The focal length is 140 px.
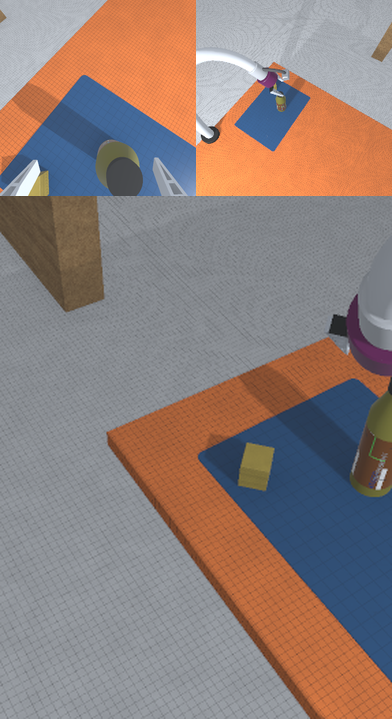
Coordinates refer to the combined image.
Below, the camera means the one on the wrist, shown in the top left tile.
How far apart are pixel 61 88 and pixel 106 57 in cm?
12.9

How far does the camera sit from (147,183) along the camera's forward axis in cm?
25.4

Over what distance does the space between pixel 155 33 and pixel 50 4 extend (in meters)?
1.675

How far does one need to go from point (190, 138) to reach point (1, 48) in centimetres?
174.0

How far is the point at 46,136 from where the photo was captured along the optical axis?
11.15 inches

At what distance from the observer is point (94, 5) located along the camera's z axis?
5.171 feet

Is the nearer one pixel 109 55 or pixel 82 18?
pixel 109 55

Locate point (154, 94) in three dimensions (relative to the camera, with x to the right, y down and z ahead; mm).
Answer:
(130, -9, 302)

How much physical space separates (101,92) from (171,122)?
0.168 metres

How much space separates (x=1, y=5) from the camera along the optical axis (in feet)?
5.208

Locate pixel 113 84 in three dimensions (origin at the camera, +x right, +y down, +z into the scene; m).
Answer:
(0.037, -0.031, 0.311)

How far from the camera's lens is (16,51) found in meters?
1.430

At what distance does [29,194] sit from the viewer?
8.82 inches

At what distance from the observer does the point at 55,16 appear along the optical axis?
1.540 metres

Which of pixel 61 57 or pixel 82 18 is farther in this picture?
pixel 82 18

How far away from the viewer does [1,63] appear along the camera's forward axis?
4.588ft

